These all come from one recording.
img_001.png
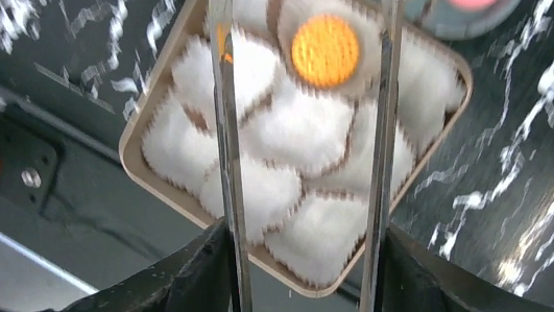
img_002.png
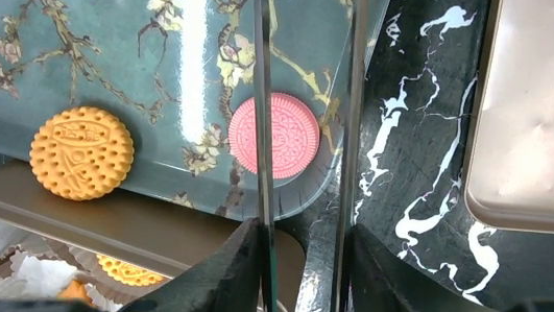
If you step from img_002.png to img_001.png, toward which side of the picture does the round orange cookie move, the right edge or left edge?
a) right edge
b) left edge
a) right edge
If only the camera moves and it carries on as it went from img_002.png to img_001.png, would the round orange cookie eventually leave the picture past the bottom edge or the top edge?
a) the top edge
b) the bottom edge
a) the top edge
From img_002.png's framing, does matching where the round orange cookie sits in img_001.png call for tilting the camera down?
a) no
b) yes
b) yes
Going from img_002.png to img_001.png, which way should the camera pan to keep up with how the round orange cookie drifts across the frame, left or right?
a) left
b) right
b) right
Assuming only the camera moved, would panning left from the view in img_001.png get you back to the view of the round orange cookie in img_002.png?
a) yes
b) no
b) no
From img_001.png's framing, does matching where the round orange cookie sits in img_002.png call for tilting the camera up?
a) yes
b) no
a) yes
